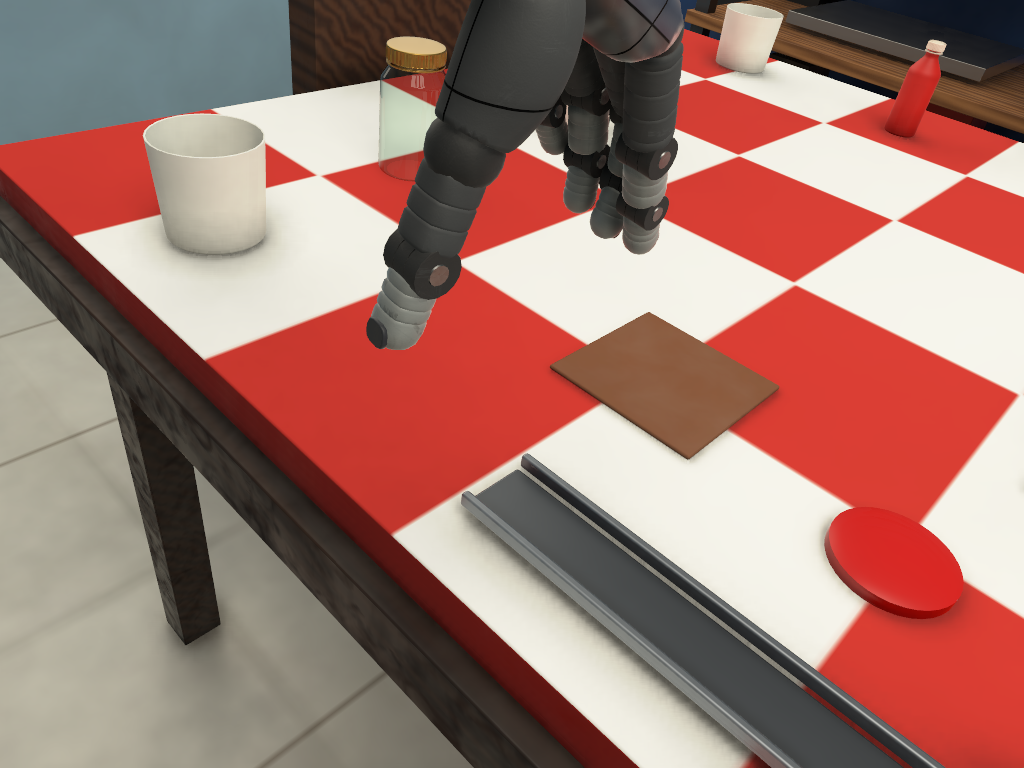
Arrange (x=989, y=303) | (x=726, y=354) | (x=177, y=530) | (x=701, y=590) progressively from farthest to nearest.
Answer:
(x=177, y=530) > (x=989, y=303) > (x=726, y=354) > (x=701, y=590)

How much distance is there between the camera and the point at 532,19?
0.620 feet

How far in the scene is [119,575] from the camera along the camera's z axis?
51.29 inches

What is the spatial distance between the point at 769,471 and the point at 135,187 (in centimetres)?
62.4

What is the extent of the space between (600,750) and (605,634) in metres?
0.058

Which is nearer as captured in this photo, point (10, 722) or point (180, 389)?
point (180, 389)

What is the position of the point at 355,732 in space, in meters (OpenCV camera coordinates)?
(-0.228, 0.508, 1.145)

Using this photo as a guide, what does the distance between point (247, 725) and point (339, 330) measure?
2.592ft

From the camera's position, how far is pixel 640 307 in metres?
0.689

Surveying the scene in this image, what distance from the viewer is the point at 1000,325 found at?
745 millimetres

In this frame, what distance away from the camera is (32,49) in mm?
2295

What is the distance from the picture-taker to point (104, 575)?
1.299 m

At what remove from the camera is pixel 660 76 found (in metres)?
0.244

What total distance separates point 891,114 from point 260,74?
92.71 inches

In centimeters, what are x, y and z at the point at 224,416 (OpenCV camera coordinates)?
(-21.0, 2.4, 57.4)

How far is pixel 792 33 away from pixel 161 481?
1820 mm

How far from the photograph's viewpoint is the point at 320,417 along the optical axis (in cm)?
52.6

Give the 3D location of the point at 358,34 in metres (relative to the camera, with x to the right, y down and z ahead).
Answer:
(-0.207, -0.472, 1.062)

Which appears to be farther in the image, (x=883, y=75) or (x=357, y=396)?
(x=883, y=75)

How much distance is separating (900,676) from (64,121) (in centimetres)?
277.0

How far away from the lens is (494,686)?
0.432 meters

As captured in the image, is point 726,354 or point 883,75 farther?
point 883,75

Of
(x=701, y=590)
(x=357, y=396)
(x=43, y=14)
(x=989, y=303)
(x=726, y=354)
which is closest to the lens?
(x=701, y=590)
